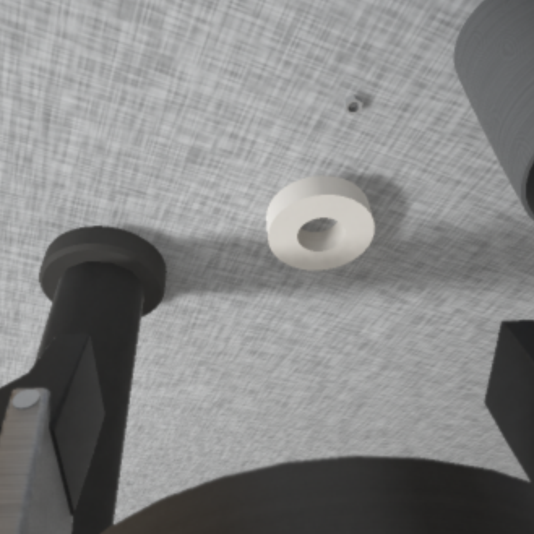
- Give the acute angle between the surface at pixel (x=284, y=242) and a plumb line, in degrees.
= 90
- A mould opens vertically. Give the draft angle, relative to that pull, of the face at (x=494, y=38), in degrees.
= 3
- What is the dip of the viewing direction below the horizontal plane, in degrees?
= 42
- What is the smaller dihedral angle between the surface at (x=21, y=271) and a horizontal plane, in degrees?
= 0
